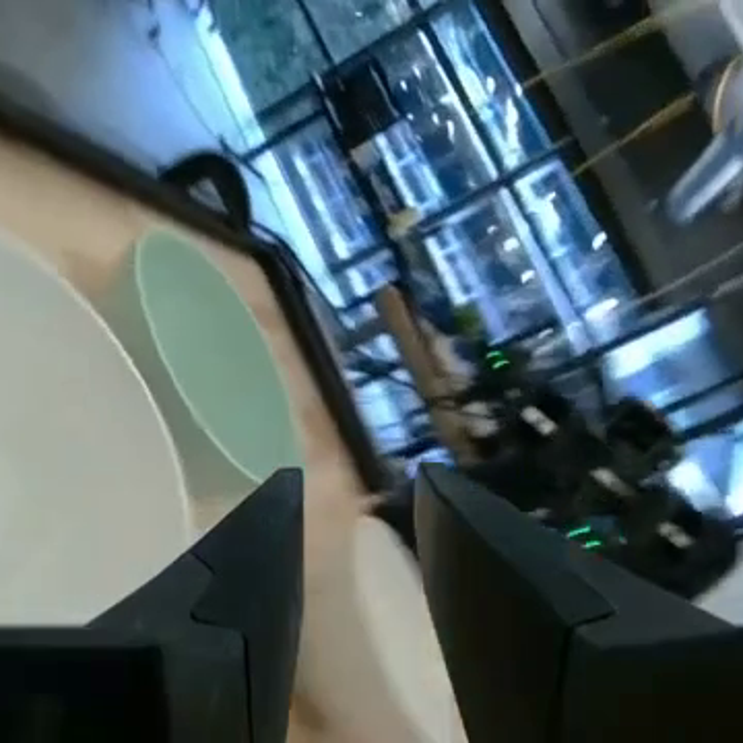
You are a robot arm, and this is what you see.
> left or right for the green bowl at <217, 382>
Left.
> Depth to the green bowl at <217, 382>, please.
41.8 centimeters.
